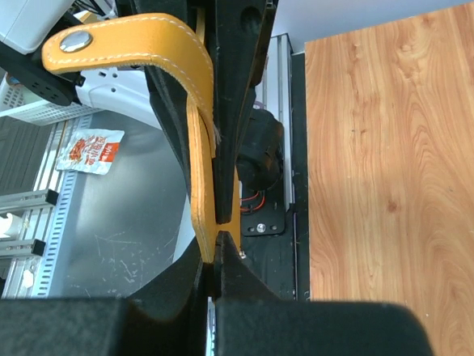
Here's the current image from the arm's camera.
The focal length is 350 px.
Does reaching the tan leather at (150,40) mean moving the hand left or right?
To reach the tan leather at (150,40), the hand has to go left.
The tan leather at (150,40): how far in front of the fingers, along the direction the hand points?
Projected onto the approach axis, the distance from the fingertips to the tan leather at (150,40) comes to 0.012 metres.
